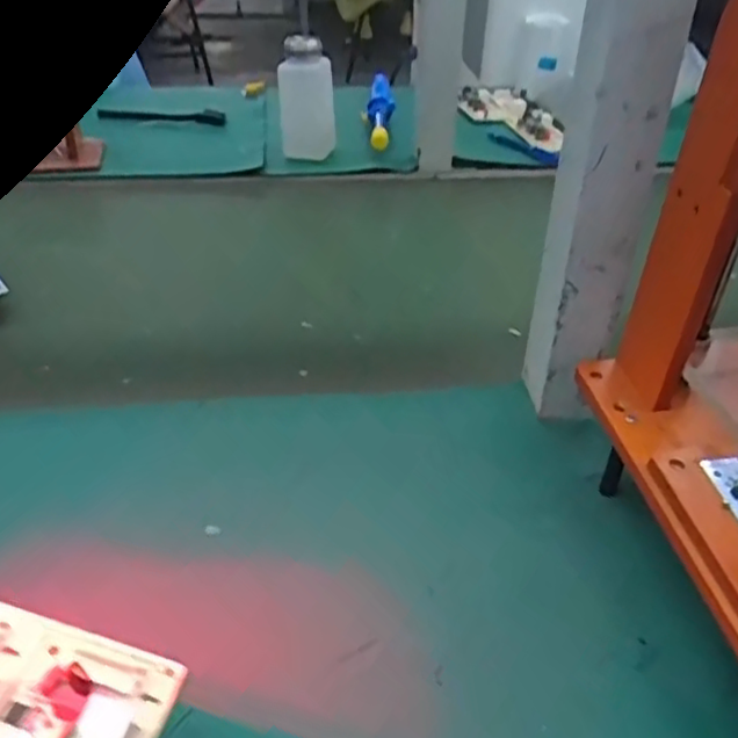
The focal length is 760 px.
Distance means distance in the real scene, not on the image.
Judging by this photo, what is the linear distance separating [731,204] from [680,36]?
8.4 cm

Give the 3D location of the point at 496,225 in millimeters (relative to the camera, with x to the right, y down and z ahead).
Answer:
(123, -139, 733)

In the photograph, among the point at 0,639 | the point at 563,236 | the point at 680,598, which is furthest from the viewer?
the point at 563,236

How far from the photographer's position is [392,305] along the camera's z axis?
26.11 inches

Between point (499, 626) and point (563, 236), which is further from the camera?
point (563, 236)

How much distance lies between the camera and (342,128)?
0.982m

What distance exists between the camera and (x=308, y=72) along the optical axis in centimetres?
84.1

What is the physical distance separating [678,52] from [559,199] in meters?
0.101

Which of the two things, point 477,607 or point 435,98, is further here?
point 435,98

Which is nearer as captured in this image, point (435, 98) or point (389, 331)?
point (389, 331)

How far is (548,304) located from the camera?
47.7 cm

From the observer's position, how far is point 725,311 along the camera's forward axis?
0.765 metres

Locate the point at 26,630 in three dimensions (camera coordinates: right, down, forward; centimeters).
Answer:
(-13.4, 10.2, 29.6)

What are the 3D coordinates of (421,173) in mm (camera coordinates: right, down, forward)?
(62, -229, 889)

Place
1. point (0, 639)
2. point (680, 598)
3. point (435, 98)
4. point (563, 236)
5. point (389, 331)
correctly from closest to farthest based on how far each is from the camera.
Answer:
point (0, 639)
point (680, 598)
point (563, 236)
point (389, 331)
point (435, 98)

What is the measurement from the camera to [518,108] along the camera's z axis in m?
1.056

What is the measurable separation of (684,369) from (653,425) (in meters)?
0.037

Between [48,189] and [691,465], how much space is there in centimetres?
71.0

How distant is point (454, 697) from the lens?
14.49 inches

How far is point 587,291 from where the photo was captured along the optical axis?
0.457m

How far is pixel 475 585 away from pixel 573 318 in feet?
0.555

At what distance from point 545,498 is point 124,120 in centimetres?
83.7

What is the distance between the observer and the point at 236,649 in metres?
0.398
